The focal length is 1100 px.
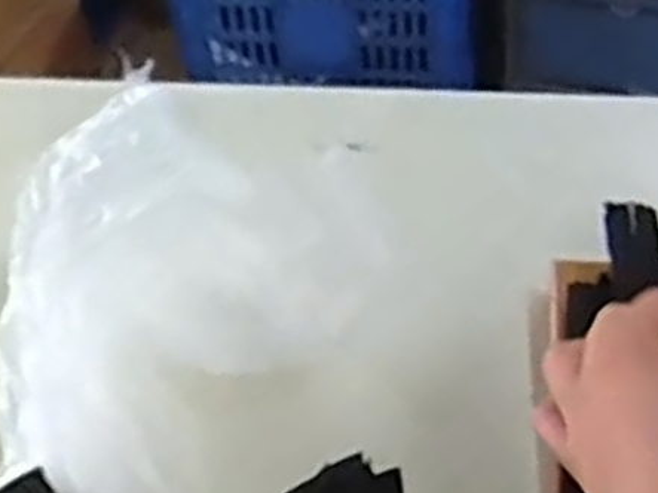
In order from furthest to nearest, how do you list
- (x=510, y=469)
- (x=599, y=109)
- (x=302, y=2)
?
(x=302, y=2)
(x=599, y=109)
(x=510, y=469)

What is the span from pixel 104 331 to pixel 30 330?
3.5 cm

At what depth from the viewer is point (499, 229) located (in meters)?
0.70

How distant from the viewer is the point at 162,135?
0.59 m

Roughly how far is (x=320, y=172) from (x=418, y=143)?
16.1 centimetres

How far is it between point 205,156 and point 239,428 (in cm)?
14.1

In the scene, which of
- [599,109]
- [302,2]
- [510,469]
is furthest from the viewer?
[302,2]

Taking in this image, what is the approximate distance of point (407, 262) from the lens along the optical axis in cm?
59.5

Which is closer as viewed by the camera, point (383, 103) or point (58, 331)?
point (58, 331)

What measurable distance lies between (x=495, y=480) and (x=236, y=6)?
3.512 feet

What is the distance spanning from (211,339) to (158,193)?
0.08 metres

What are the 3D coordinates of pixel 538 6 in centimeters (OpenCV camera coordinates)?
(29.1, -33.3, 153.2)

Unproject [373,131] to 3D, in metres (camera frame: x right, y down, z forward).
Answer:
(0.031, -0.077, 0.748)

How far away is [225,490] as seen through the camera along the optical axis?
0.54m

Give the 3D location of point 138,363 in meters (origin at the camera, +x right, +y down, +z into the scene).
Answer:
(-0.094, 0.058, 0.561)

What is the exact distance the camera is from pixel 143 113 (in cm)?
60.7

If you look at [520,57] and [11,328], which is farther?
[520,57]

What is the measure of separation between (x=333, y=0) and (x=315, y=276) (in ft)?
3.12

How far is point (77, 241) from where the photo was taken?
0.56 m

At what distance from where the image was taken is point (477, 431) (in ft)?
1.83

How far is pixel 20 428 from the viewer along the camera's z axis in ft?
1.81

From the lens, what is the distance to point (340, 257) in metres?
0.58

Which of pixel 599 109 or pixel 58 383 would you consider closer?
pixel 58 383
